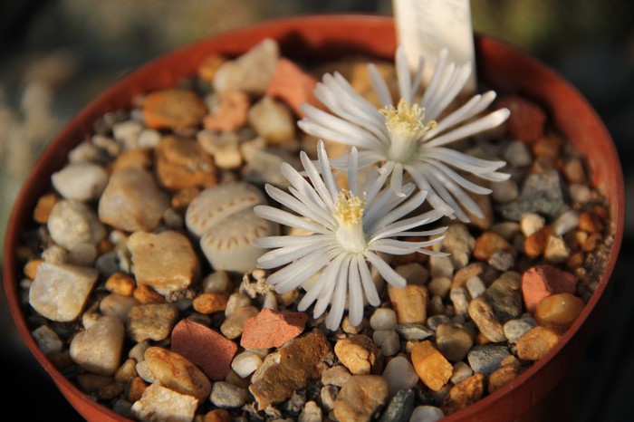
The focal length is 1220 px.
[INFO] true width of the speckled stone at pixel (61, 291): 11 mm.
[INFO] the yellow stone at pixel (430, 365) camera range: 165 mm.
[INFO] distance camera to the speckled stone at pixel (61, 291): 178 mm.
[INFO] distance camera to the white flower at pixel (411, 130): 180 mm.
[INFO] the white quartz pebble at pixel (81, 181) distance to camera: 192 mm.
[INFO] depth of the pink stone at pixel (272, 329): 169 mm.
